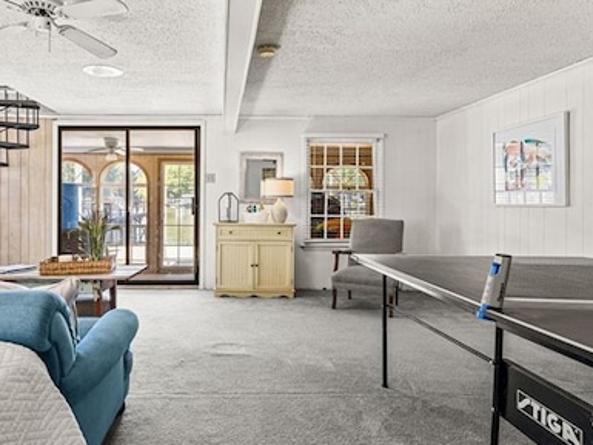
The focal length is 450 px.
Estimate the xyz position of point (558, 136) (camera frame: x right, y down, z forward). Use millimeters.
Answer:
(2052, -707, 4034)

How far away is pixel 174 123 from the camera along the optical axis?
5.64m

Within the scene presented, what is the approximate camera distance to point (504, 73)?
13.1 ft

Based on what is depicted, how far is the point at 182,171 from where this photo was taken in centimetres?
644

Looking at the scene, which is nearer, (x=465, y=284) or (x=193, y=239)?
(x=465, y=284)

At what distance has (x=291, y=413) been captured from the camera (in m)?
2.47

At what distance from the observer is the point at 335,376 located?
9.88 ft

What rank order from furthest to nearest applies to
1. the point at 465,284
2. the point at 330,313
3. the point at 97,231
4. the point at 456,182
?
the point at 456,182
the point at 330,313
the point at 97,231
the point at 465,284

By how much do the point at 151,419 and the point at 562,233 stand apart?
3.51 metres

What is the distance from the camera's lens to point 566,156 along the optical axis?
157 inches

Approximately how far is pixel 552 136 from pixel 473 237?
5.06 feet

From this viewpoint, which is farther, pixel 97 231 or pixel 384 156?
pixel 384 156

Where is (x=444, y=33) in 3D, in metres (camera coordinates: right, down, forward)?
(0.90, -1.19, 2.98)

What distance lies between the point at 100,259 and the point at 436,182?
425 cm

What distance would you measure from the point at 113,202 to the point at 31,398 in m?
5.29

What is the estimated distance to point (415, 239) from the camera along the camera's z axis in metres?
6.14

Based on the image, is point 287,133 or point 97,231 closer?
point 97,231

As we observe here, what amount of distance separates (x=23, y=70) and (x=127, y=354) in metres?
2.59

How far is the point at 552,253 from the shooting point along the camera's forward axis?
4.23 m

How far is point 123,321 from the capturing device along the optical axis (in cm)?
215

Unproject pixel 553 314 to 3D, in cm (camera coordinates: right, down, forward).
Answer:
(76, 28, 156)

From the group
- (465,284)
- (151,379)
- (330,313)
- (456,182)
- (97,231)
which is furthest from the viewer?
(456,182)

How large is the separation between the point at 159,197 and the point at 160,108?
1.65 m
